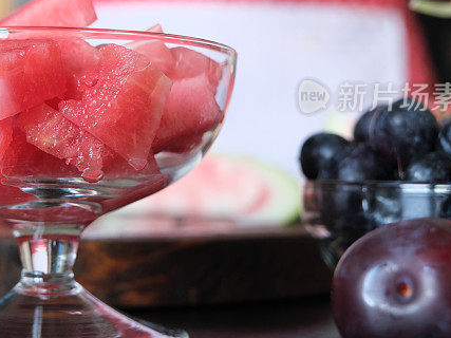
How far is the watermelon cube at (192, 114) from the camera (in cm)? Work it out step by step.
Endpoints: (187, 78), (187, 150)
Real size ~ 2.5 cm
Apparent size = 150 - 78 = 72 px
Focal length ~ 2160 px
Distance = focal length * real size / apparent size = 2160 * 2.5 / 72 = 75.0 cm
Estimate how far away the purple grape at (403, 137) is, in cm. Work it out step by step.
Endpoints: (374, 149), (431, 111)
Real size ~ 2.4 cm
Apparent size = sqrt((431 - 374)**2 + (149 - 111)**2) = 69 px
Distance = focal length * real size / apparent size = 2160 * 2.4 / 69 = 75.1 cm
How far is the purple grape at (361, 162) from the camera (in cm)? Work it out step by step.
Endpoints: (319, 175), (395, 175)
Real size ~ 2.6 cm
Apparent size = 395 - 319 = 76 px
Distance = focal length * real size / apparent size = 2160 * 2.6 / 76 = 73.9 cm
